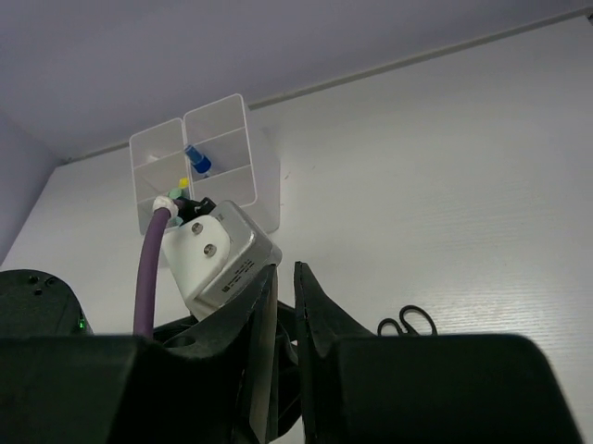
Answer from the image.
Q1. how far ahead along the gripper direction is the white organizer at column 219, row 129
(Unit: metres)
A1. It's 0.378 m.

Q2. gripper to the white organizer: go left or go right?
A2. It's left for the white organizer.

